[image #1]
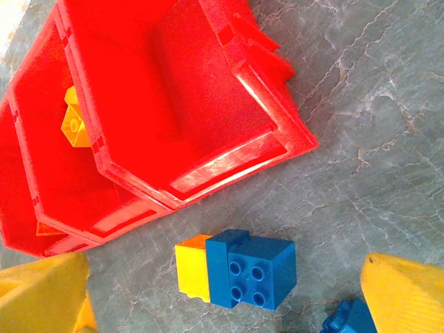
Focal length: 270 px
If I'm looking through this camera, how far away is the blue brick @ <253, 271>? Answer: 165mm, roughly.
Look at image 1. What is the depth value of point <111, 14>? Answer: 219mm from the camera.
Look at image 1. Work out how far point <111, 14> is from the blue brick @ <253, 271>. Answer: It comes to 224mm.
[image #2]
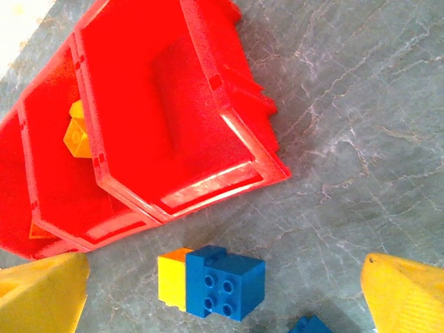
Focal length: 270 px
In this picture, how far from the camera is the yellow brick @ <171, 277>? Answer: It's 228mm away.
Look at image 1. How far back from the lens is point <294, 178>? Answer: Close to 188mm.
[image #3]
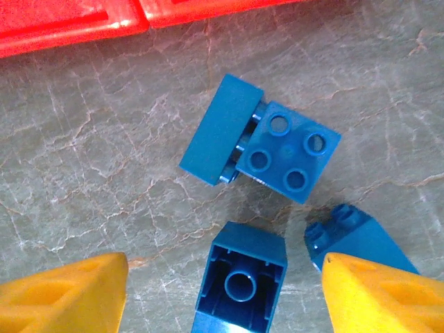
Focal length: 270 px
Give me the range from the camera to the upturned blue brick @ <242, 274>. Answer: The upturned blue brick @ <242, 274> sits about 125mm away.
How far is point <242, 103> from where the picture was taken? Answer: The depth is 119mm.
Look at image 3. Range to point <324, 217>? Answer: That's 143mm.
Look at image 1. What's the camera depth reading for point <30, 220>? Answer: Somewhere near 340mm.
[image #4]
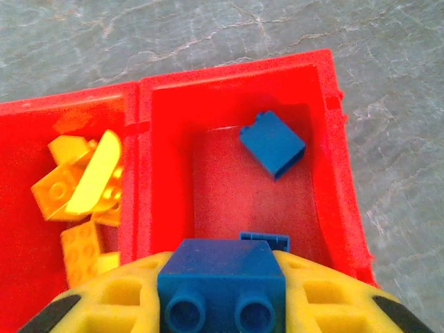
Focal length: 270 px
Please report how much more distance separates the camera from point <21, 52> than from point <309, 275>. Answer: Point <21, 52> is 241mm farther back.
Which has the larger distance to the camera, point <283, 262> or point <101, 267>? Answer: I'd go with point <101, 267>.
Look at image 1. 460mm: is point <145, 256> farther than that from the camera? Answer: no
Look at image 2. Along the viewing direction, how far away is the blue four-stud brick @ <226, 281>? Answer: The blue four-stud brick @ <226, 281> sits about 185mm away.
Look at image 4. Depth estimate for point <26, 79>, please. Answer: Point <26, 79> sits about 303mm away.
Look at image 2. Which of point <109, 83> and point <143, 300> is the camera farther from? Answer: Point <143, 300> is the more distant one.
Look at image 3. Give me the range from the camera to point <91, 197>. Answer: Its depth is about 169mm.
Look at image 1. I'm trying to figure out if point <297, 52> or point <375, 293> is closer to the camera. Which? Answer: Point <375, 293>, I think.
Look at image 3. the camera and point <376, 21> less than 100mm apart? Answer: no
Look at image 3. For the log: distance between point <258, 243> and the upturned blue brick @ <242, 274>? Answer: Roughly 16mm in a straight line.
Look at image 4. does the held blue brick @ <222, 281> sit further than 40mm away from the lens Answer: yes
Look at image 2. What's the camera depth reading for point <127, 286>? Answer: That's 309mm.
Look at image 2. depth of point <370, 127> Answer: 175mm, roughly.
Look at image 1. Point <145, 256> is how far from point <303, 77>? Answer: About 234mm, straight-line.
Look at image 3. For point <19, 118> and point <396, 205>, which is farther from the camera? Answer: Point <19, 118> is further.
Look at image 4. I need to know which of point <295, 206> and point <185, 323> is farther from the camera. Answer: Point <295, 206> is further away.
